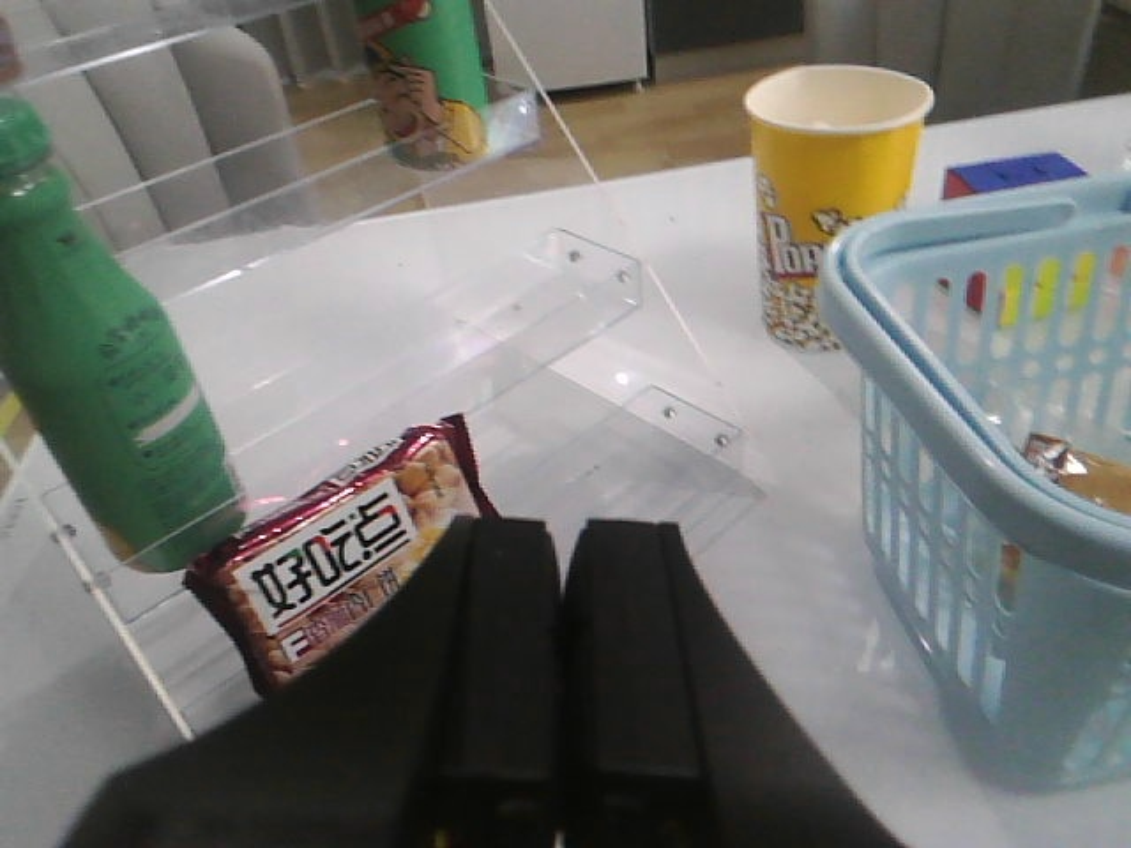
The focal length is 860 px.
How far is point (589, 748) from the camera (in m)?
0.072
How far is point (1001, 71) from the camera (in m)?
1.588
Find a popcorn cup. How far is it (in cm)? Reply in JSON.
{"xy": [845, 177], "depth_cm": 56.4}
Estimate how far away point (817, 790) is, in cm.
6.9
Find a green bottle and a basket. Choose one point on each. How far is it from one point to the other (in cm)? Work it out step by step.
Green bottle: at (92, 357), depth ≈ 33.8 cm
Basket: at (983, 345), depth ≈ 45.5 cm
Gap across the image ≈ 40.1 cm
Depth gap = 45.5 - 33.8 = 11.7 cm
Total distance = √(gap across the image² + depth gap²) = √(40.1² + 11.7²) = 41.8 cm
